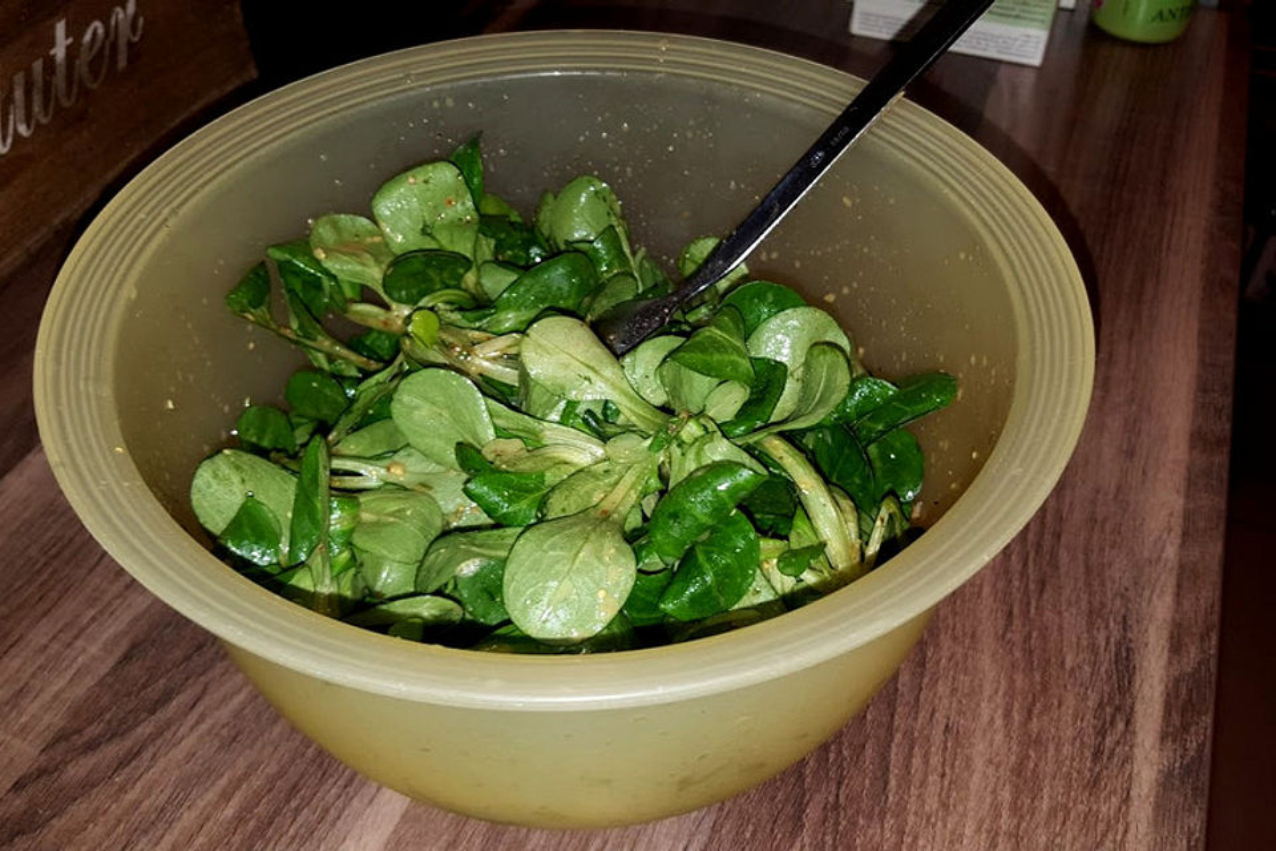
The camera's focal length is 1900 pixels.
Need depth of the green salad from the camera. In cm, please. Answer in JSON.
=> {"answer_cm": 50.2}
